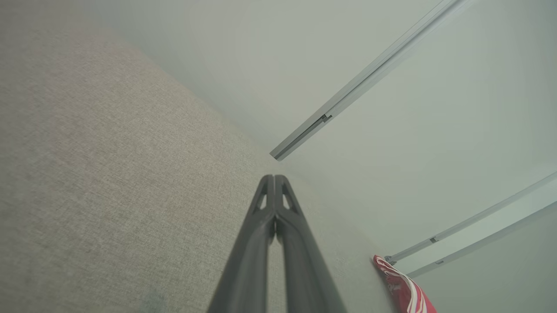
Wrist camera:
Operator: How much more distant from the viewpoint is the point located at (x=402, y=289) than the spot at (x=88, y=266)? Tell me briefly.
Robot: 33.1cm.
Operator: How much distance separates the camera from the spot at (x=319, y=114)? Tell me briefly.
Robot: 75.2cm from the camera.
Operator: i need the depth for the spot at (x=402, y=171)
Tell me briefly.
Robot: 91.3cm or so.
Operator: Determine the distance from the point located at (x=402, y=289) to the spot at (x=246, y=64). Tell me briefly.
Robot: About 72.1cm apart.
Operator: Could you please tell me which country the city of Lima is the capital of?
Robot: Lima is the capital of Peru.
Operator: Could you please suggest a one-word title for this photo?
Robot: Gripper
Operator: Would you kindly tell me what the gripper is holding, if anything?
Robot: Nothing, it's empty.
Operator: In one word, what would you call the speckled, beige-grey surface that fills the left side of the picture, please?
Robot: Carpet
